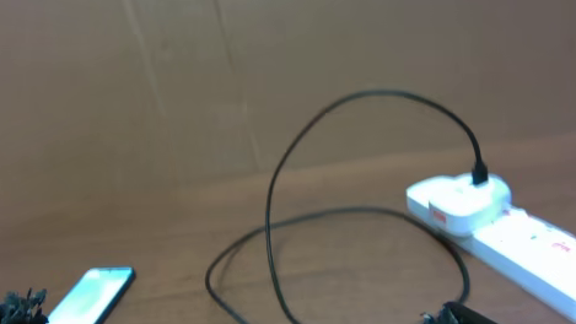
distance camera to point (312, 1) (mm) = 562
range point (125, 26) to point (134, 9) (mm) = 31
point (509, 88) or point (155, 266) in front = point (155, 266)
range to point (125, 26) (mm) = 602
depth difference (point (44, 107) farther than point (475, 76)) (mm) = 96
